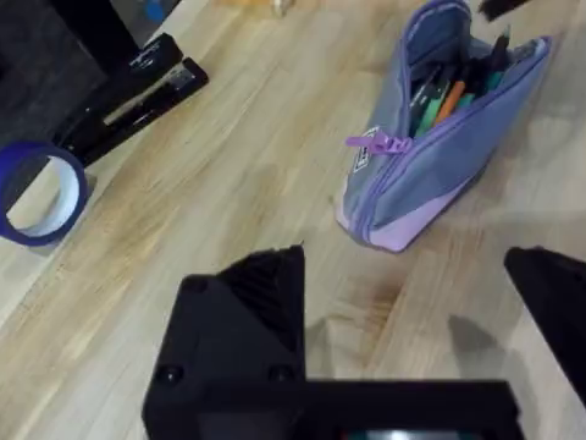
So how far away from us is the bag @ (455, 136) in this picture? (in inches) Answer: 12.8 in
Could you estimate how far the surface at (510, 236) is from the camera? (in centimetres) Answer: 37.5 cm
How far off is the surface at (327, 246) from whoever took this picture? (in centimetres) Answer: 40.1 cm
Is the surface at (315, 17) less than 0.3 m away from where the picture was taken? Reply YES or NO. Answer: NO
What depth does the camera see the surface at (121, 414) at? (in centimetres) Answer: 36.9 cm
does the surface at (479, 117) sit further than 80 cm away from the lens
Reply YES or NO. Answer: NO
